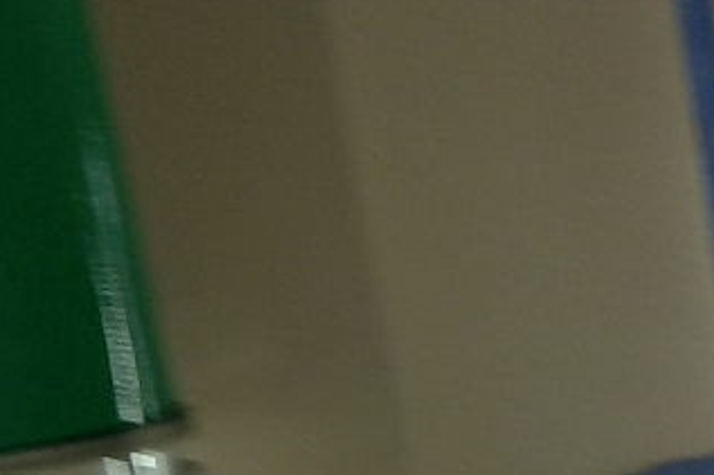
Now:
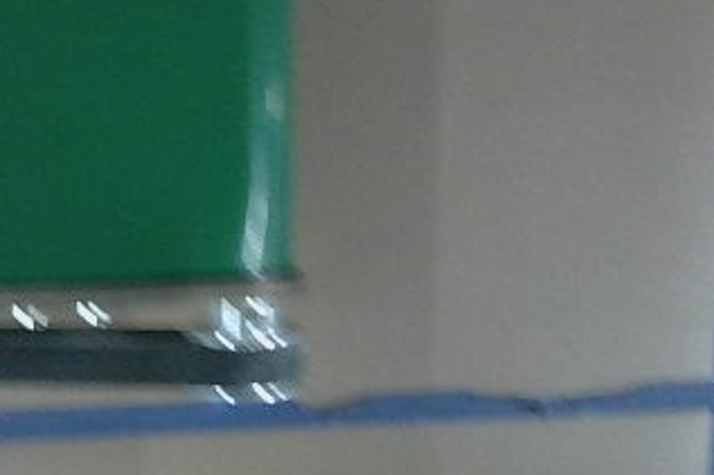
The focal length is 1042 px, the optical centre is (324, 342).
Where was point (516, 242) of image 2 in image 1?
[481, 327]
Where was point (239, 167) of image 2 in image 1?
[92, 310]
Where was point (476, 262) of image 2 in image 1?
[439, 355]
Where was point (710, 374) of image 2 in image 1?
out of view
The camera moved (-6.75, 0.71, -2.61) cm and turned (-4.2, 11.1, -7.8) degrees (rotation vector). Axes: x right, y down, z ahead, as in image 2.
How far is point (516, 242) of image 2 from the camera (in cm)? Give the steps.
In image 1: (481, 327)
Lens distortion: small
Without the rotation = (481, 327) rotated by (4.2, -11.1, 7.8) degrees = (284, 259)
Shift in x = 284 − 516 = -232 px
Pixels from centre = 284 − 324 = -40 px
Depth = (focal length × move right − pixels from centre × move ahead) / shift = (1042 × (-6.75) − (-40) × (-2.61)) / (-232) = (-7033.5 − 104.4) / (-232) = -7137.9 / (-232) = 30.8 cm
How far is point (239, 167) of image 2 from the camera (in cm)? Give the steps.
In image 1: (92, 310)
Lens distortion: small
Without the rotation = (92, 310) rotated by (4.2, -11.1, 7.8) degrees = (-121, 181)
Shift in x = -121 − 239 = -360 px
Pixels from centre = -121 − 324 = -445 px
Depth = (focal length × move right − pixels from centre × move ahead) / shift = (1042 × (-6.75) − (-445) × (-2.61)) / (-360) = (-7033.5 − 1161.45) / (-360) = -8194.95 / (-360) = 22.8 cm
